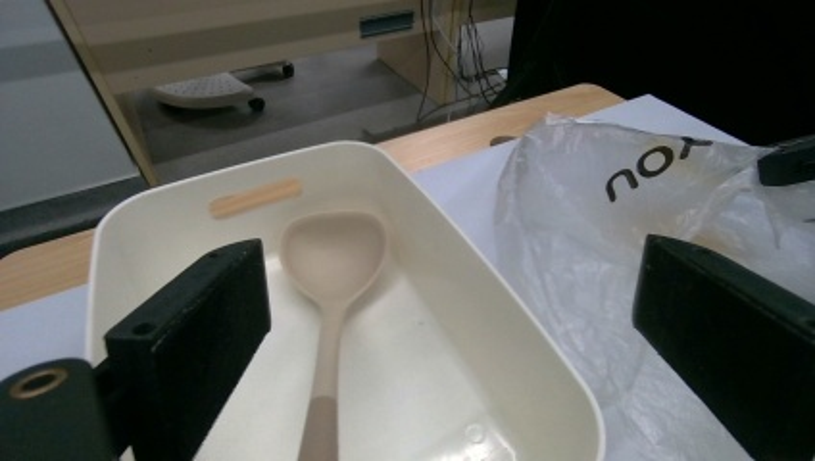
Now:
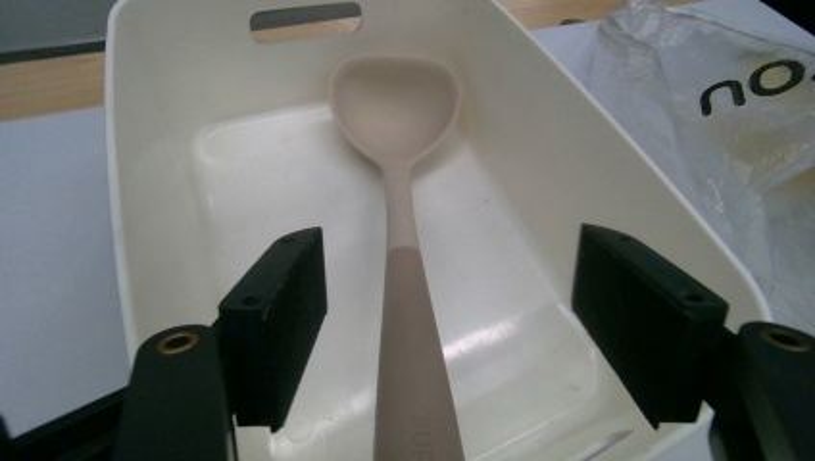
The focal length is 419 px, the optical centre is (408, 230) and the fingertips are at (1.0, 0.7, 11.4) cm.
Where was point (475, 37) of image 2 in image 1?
[392, 193]
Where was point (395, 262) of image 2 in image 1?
[313, 411]
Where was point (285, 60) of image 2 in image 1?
[241, 228]
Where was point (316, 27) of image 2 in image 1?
[265, 199]
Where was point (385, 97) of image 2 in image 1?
[326, 245]
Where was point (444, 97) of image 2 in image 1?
[375, 240]
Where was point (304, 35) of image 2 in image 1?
[256, 206]
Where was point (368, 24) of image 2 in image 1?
[308, 191]
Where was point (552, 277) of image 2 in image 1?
[478, 390]
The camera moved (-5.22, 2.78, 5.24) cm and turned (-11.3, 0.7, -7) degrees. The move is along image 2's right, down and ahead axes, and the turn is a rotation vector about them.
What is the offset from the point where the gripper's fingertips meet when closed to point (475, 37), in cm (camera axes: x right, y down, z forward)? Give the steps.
In image 1: (392, 193)
Lens distortion: small
Without the rotation = (392, 193) rotated by (11.3, -0.7, 7) degrees = (396, 105)
Disparity in x = 396 - 475 = -79 px
Pixels from centre = 396 - 408 = -12 px
Depth = (focal length × move right - pixels from centre × move ahead) / disparity = (419 × (-5.22) - (-12) × 5.24) / (-79) = (-2187.18 - (-62.88)) / (-79) = -2124.3 / (-79) = 26.9 cm
Right of the camera ≈ 4.4 cm
Down from the camera ≈ -12.6 cm
From the fingertips = (right, down, depth) - fingertips = (4.4, -12.6, 26.9) - (1.0, 0.7, 11.4) = (3.4, -13.3, 15.5) cm
Between the fingers? no
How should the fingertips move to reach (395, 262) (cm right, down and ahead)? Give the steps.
In image 1: (313, 411)
Lens distortion: small
Without the rotation = (313, 411) rotated by (11.3, -0.7, 7) degrees = (298, 308)
Disparity in x = 298 - 395 = -97 px
Pixels from centre = 298 - 408 = -110 px
Depth = (focal length × move right - pixels from centre × move ahead) / disparity = (419 × (-5.22) - (-110) × 5.24) / (-97) = (-2187.18 - (-576.4)) / (-97) = -1610.78 / (-97) = 16.6 cm
Right of the camera = (x - centre x) × depth / focal length = (395 - 408) × 16.6 / 419 = -0.5 cm
Down from the camera = (y - centre y) × depth / focal length = (262 - 230) × 16.6 / 419 = 1.3 cm
From the fingertips = (right, down, depth) - fingertips = (-0.5, 1.3, 16.6) - (1.0, 0.7, 11.4) = (-1.5, 0.6, 5.2) cm
Between the fingers? no
